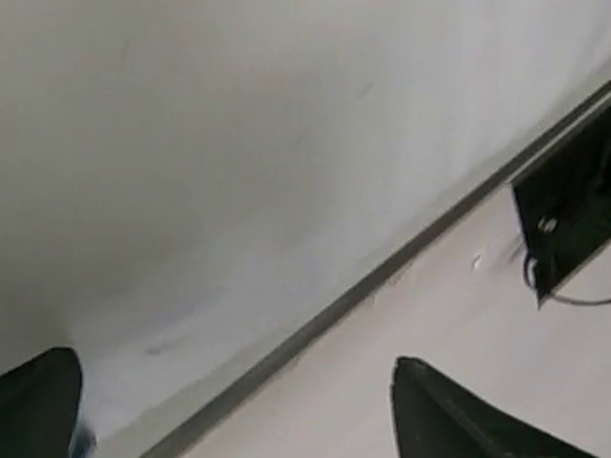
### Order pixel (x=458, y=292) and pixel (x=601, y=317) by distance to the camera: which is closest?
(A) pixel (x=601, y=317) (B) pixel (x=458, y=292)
(B)

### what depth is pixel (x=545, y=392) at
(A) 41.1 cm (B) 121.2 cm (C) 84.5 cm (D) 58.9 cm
(D)

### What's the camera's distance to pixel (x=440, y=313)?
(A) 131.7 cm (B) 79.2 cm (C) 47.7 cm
(C)

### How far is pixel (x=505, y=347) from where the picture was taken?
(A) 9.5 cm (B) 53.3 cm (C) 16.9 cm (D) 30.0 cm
(B)

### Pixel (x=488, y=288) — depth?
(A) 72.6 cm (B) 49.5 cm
(B)

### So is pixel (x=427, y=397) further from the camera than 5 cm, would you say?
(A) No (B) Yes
(B)

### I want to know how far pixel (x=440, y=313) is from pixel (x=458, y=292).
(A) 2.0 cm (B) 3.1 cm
(A)

